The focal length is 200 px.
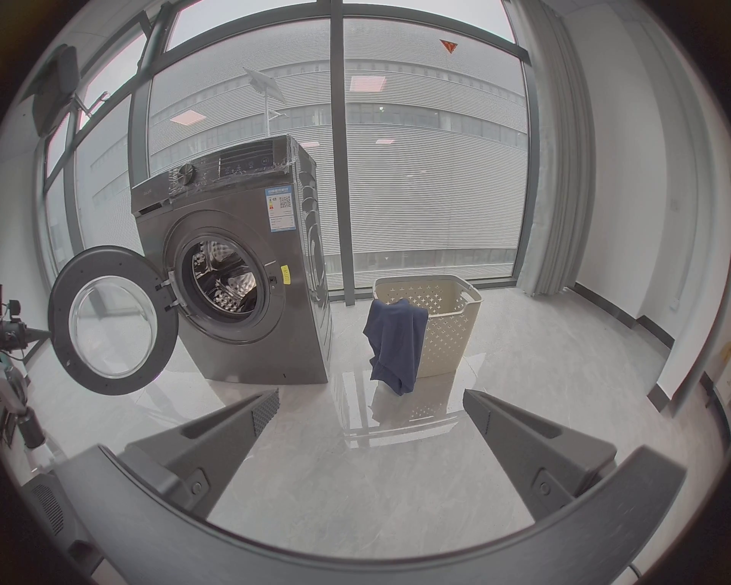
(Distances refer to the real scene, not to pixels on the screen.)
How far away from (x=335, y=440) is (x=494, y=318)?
3.599 ft

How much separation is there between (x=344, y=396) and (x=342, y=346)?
0.294 metres

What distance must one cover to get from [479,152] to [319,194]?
1.142m

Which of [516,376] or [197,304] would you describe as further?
[516,376]

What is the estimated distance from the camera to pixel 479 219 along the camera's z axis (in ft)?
4.301

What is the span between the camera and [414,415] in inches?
23.93

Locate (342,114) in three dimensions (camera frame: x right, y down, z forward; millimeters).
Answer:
(-125, -927, 813)

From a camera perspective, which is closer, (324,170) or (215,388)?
(215,388)

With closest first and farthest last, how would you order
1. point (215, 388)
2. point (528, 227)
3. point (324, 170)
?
1. point (215, 388)
2. point (324, 170)
3. point (528, 227)

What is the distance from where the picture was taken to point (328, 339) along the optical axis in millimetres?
830

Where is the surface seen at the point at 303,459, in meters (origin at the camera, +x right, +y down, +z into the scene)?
(-0.191, 0.513, 0.473)

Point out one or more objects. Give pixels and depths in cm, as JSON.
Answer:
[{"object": "garment", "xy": [396, 344], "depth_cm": 58.1}]

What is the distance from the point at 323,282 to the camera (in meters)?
0.825

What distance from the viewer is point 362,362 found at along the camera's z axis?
85.9 centimetres

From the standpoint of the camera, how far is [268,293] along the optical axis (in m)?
0.544

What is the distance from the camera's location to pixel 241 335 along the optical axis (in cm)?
60.2

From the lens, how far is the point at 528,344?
2.811 feet

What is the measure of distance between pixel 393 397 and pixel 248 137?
1600mm
